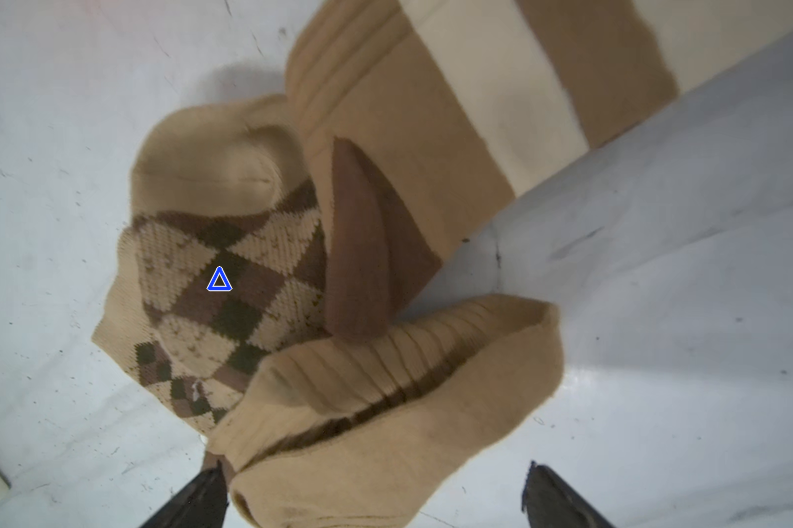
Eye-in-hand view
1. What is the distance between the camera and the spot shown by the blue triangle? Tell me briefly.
The camera is separated from the spot shown by the blue triangle by 11 cm.
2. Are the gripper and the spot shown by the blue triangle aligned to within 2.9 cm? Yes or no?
No.
